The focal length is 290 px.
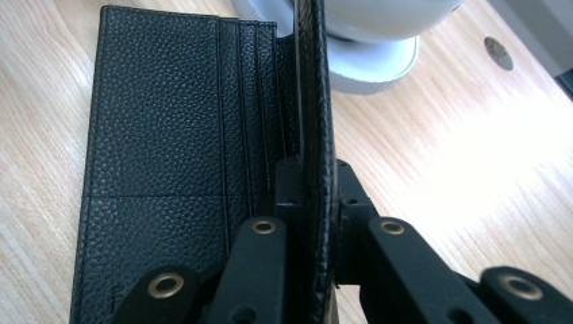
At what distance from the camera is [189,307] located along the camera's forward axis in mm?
52

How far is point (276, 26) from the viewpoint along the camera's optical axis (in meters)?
0.17

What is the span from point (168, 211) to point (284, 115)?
74mm

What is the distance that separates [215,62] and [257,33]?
3.5cm

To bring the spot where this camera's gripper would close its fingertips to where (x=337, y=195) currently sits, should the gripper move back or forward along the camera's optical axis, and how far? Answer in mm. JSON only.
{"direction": "back", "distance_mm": 38}

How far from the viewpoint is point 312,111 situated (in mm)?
79

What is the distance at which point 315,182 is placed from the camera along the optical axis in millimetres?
75

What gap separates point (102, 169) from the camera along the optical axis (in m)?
0.10

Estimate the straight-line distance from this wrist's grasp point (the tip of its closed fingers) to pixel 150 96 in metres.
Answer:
0.07

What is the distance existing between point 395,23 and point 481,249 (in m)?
0.17

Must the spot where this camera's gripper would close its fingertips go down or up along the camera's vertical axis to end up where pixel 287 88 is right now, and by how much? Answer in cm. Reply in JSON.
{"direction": "up", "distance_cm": 4.5}

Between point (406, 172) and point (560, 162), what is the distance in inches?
9.17

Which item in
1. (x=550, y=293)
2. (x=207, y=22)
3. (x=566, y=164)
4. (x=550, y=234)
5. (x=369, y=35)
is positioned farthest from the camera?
(x=566, y=164)

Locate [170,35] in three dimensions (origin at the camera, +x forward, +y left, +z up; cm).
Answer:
(13.8, 5.4, 5.9)

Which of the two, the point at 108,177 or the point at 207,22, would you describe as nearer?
the point at 108,177

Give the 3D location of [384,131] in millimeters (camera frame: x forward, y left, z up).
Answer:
(212, -71, 22)

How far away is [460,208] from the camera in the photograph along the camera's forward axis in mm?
216

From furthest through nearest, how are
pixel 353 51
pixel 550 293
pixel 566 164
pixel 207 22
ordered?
pixel 566 164, pixel 353 51, pixel 207 22, pixel 550 293

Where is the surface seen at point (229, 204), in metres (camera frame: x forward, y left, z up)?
(0.111, 0.021, -0.016)

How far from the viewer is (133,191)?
0.318 feet

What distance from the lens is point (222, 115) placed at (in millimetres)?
130

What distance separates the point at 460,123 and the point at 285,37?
18.2cm

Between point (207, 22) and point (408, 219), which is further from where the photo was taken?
point (408, 219)

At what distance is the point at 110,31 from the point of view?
0.405 feet

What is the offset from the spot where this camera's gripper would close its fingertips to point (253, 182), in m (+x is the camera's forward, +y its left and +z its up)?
(0.009, 0.022, -0.002)

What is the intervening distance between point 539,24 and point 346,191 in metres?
1.37

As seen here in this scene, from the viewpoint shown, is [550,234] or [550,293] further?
[550,234]
